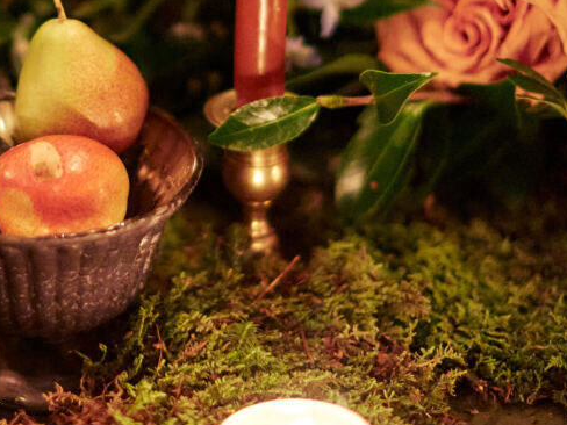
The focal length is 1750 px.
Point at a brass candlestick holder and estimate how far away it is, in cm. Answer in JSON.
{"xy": [250, 177], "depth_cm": 59.5}
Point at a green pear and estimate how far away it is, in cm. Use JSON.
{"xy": [79, 85], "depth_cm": 57.5}
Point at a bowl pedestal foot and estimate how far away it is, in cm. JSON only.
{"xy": [15, 368], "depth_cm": 56.6}
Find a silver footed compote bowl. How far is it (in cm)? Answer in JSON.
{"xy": [45, 264], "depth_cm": 53.1}
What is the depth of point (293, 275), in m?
0.610
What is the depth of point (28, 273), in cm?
53.4
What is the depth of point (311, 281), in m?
0.604
